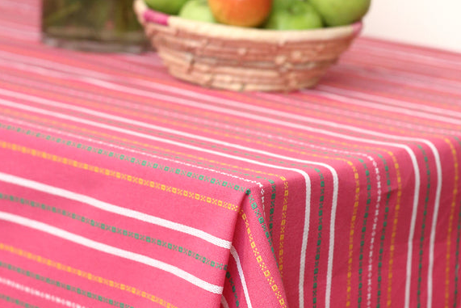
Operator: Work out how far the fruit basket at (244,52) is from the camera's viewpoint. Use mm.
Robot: approximately 1596 mm
